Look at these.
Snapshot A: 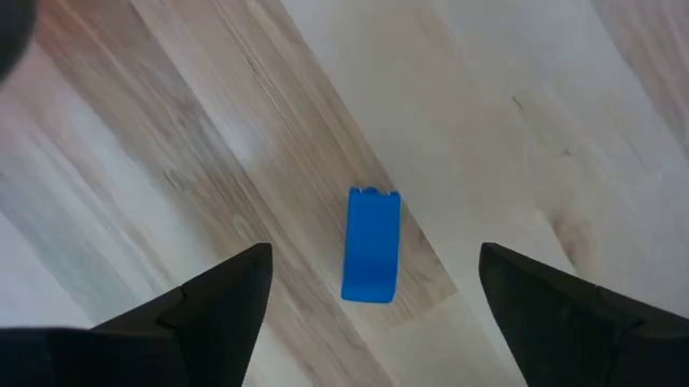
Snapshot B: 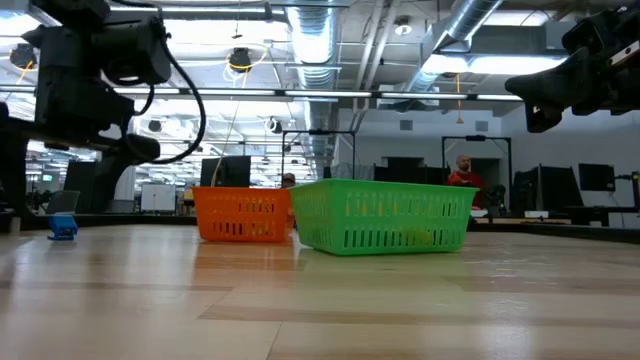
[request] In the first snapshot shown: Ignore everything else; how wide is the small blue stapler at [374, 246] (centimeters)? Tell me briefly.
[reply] The physical width of the small blue stapler at [374, 246] comes out to 1.8 cm.
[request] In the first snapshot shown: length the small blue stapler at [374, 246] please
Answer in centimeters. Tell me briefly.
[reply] Along its longest axis, the small blue stapler at [374, 246] measures 3.8 cm.
